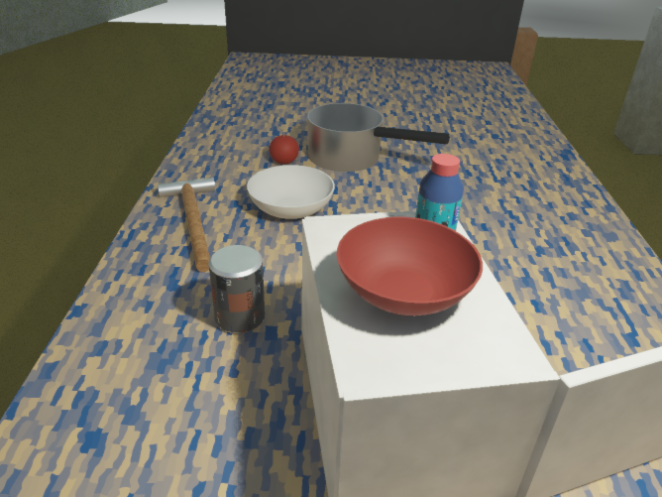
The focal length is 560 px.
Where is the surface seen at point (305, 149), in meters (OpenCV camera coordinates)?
(-0.060, -0.235, 1.319)

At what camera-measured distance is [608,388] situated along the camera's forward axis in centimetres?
52.2

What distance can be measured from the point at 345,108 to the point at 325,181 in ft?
0.948

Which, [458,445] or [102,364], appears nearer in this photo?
[458,445]

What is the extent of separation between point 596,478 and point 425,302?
1.045ft

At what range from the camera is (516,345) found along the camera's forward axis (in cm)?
53.5

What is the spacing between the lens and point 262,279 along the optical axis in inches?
30.88

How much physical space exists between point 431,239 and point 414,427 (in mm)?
209

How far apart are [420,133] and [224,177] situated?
0.424 metres

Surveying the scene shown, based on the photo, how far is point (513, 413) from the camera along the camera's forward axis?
521 millimetres

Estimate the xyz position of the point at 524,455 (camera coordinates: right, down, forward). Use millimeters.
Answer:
(194, 207, 565)

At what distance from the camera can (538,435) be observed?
552 millimetres

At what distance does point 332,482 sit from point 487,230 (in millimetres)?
629

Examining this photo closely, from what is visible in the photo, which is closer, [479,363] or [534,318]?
[479,363]

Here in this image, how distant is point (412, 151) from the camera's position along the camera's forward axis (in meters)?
1.328

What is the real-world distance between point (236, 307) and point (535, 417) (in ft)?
1.353

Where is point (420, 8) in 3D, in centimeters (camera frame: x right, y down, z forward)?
(29.9, -80.1, 184.9)

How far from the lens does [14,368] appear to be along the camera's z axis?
1667 mm

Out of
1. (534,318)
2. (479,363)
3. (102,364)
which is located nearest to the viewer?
(479,363)

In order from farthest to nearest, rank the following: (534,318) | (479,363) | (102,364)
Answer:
(534,318) > (102,364) > (479,363)

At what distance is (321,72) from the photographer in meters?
1.788

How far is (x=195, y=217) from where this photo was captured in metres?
1.011
